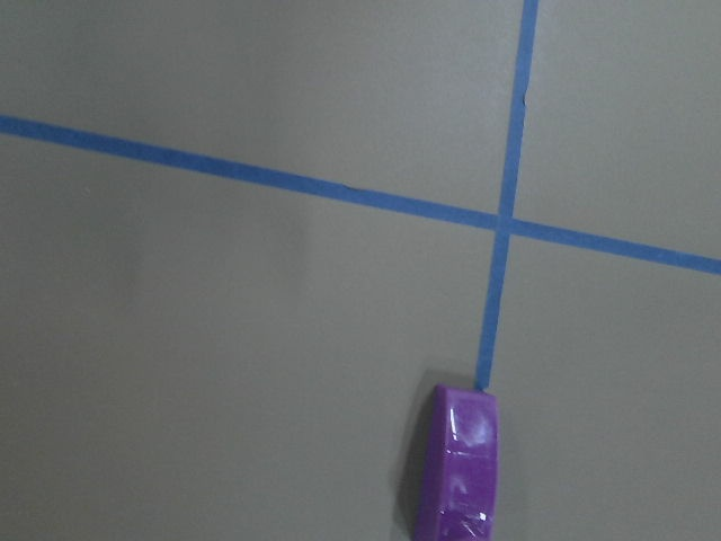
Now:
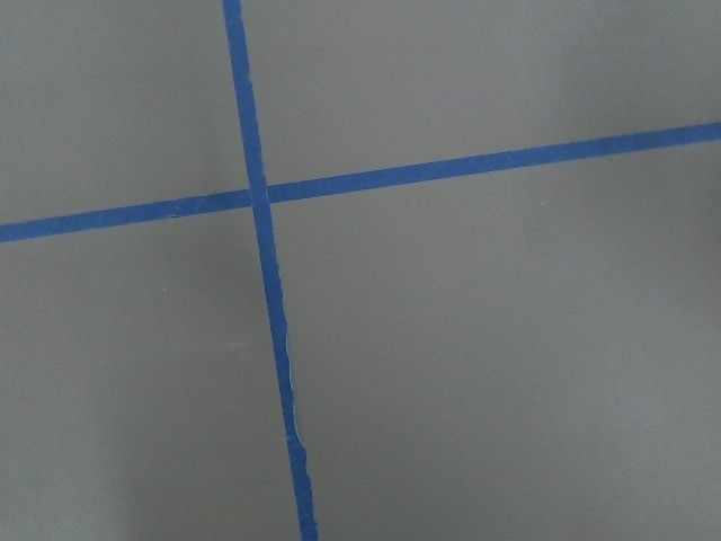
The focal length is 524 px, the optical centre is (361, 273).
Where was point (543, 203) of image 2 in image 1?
[96, 193]
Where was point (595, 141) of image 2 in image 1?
[168, 153]
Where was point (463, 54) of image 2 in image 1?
[68, 29]
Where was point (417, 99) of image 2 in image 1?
[5, 53]
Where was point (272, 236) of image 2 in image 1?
out of view
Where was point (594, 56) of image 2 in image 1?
[196, 76]
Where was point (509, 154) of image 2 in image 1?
[77, 136]
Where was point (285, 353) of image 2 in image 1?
out of view
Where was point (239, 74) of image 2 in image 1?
out of view
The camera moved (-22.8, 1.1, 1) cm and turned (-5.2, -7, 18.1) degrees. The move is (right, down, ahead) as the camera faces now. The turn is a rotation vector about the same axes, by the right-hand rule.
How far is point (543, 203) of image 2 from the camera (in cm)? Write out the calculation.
Match in image 1: (96, 193)
Lens distortion: small
Without the rotation = (96, 193) rotated by (5.2, 7, -18.1) degrees = (151, 223)
Disparity in x = 151 - 543 = -392 px
Pixels from centre = 151 - 361 = -210 px
Depth = (focal length * move right - pixels from centre * move ahead) / disparity = (524 * (-22.8) - (-210) * 1) / (-392) = (-11947.2 - (-210)) / (-392) = -11737.2 / (-392) = 29.9 cm
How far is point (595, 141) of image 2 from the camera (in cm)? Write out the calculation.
Match in image 1: (168, 153)
Lens distortion: small
Without the rotation = (168, 153) rotated by (5.2, 7, -18.1) degrees = (200, 164)
Disparity in x = 200 - 595 = -395 px
Pixels from centre = 200 - 361 = -161 px
Depth = (focal length * move right - pixels from centre * move ahead) / disparity = (524 * (-22.8) - (-161) * 1) / (-395) = (-11947.2 - (-161)) / (-395) = -11786.2 / (-395) = 29.8 cm
